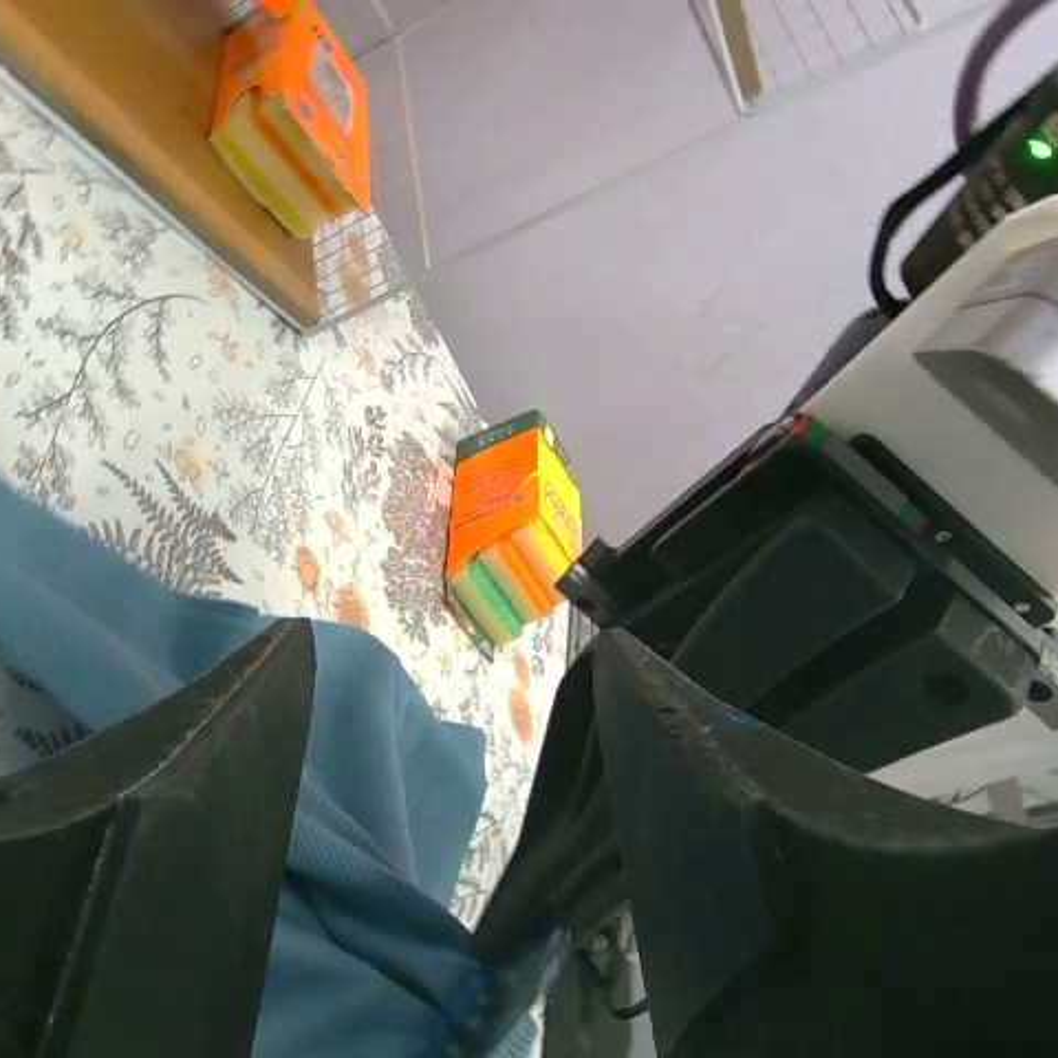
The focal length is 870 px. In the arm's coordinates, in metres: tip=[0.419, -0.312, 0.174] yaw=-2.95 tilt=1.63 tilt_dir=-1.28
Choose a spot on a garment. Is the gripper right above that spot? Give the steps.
Garment: pixel (371, 975)
Going straight down, the gripper lands at: (450, 641)
Gap right in the image ≈ 0.072 m (measured in the arm's xy plane; from this camera angle, the point appears left of the landing spot)
Gap up in the image ≈ -0.023 m
Image right, in the arm's axes = (cos(yaw), sin(yaw)) = (cos(-2.95), sin(-2.95)) = (-0.982, -0.190)
Image up, in the arm's axes = (-sin(yaw), cos(yaw)) = (0.190, -0.982)
Move = gap right × image right + gap up × image up = 0.072 × (-0.982, -0.190) + (-0.023) × (0.190, -0.982) = (-0.075, 0.009) m
Target = tip + move = (0.419, -0.312) + (-0.075, 0.009) = (0.344, -0.303) m
Length of the move = √((-0.075)² + 0.009²) = 0.076 m
Lined up (within 0.02 m)? 0.076 ≥ 0.02, so no
